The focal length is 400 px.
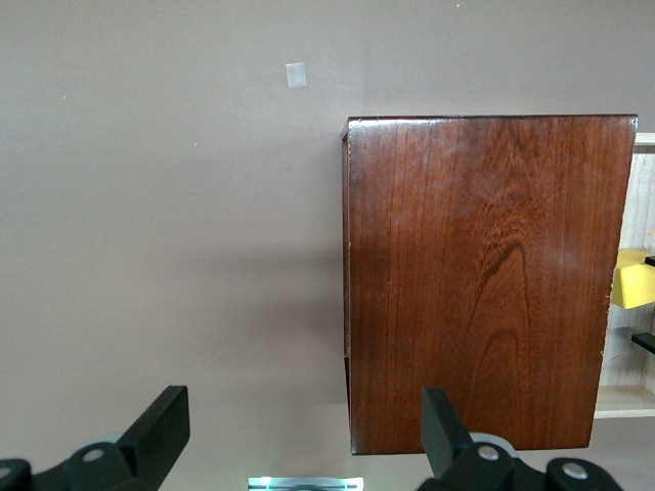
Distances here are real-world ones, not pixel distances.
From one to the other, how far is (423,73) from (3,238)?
644mm

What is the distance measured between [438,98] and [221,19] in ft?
1.00

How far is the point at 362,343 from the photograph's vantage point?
15.39 inches

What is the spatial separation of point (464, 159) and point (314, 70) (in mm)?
277

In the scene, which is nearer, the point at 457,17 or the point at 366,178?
the point at 366,178

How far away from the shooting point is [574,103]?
54.3cm

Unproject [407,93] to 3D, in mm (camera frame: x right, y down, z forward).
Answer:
(105, -213, 538)

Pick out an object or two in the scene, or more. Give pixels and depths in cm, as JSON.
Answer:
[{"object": "block", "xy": [631, 278], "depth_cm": 42.3}]

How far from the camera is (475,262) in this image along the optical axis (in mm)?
374

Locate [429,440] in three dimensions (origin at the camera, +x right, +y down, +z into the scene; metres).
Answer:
(0.034, 0.066, 0.137)

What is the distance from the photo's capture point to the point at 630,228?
0.46 meters

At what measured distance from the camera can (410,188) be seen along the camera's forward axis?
1.174 feet

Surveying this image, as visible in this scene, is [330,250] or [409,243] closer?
[409,243]

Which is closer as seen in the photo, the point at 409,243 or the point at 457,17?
the point at 409,243

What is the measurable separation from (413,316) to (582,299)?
0.17 m

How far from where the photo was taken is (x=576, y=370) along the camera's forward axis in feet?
1.31

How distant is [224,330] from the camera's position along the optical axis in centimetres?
60.9

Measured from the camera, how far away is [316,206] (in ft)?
1.87
